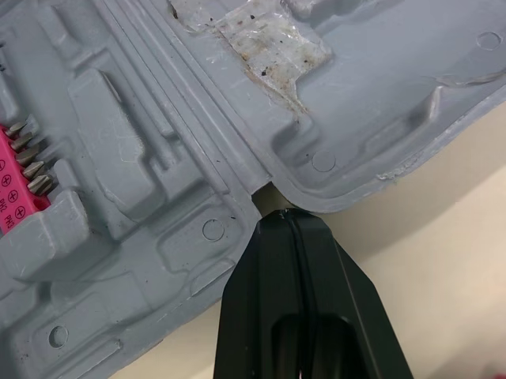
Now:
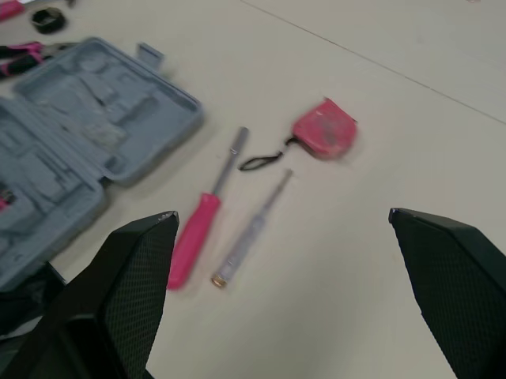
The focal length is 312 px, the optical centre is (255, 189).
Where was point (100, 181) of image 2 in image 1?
[255, 193]
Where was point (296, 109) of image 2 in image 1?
out of view
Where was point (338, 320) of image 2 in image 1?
out of view
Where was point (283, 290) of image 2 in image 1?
out of view
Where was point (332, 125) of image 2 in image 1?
out of view
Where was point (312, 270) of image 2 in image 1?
out of view
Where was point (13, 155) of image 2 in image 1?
[65, 69]
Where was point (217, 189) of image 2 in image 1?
out of view
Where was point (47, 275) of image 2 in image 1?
out of view
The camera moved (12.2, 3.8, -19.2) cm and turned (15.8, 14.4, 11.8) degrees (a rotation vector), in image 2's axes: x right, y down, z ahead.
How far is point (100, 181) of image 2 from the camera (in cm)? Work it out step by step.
Match in image 1: (255, 193)
Lens distortion: small
With the camera's turn undone = (255, 193) rotated by (-15.8, -14.4, -11.8) degrees = (183, 292)
Disparity in y = 292 - 181 = 111 px
Pixels from centre = 292 - 189 = 103 px
Depth = (focal length · move down - pixels from centre · move ahead) / disparity = (312 · 3.8 - 103 · (-19.2)) / 111 = (1185.6 - (-1977.6)) / 111 = 3163.2 / 111 = 28.5 cm
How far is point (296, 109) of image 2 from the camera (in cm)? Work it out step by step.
Match in image 1: out of view, so can't triangulate
Depth ≈ 33.6 cm
